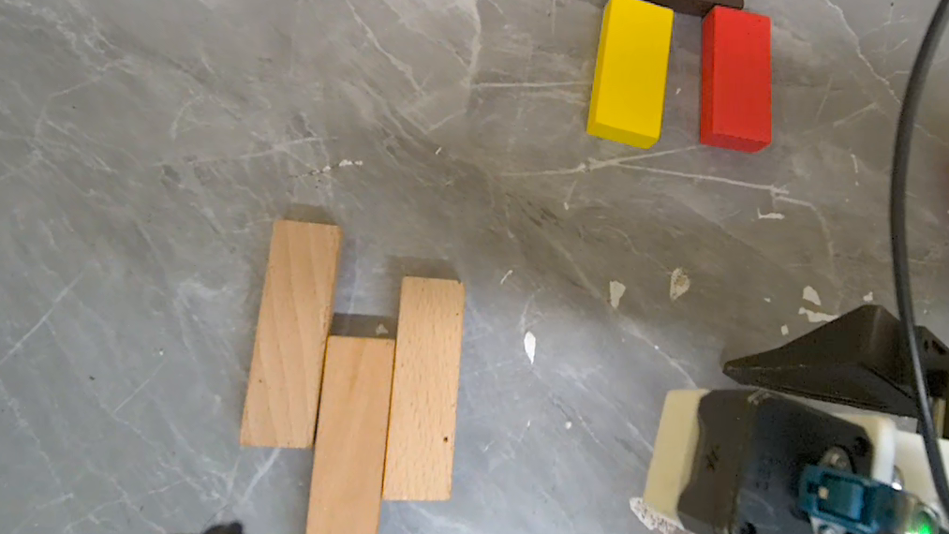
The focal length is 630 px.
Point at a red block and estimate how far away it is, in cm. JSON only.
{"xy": [736, 32], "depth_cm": 29.6}
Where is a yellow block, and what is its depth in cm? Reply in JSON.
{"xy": [637, 24], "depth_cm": 28.4}
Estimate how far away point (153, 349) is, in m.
0.230
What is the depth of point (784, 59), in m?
0.316
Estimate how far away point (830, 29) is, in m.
0.326
